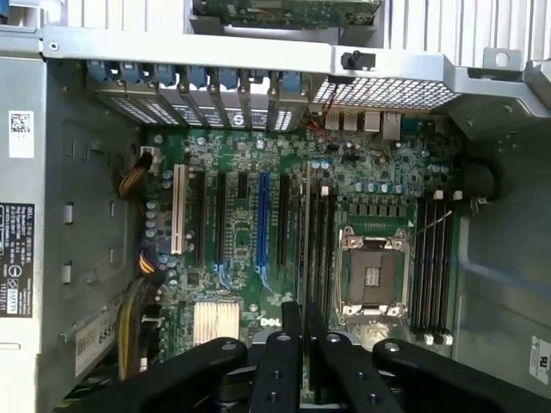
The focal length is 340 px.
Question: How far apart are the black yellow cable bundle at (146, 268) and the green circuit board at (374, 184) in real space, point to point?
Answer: 9 inches

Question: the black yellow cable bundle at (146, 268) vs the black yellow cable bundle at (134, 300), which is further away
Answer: the black yellow cable bundle at (146, 268)

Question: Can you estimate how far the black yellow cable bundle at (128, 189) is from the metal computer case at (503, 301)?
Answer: 13 inches

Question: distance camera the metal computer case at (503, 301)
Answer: 11 inches

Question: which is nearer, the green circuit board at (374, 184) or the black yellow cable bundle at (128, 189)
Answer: the black yellow cable bundle

